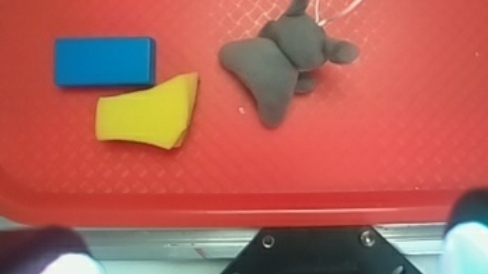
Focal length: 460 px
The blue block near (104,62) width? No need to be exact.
1 inch
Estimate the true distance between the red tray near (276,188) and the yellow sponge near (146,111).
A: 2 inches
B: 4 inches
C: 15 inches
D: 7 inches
B
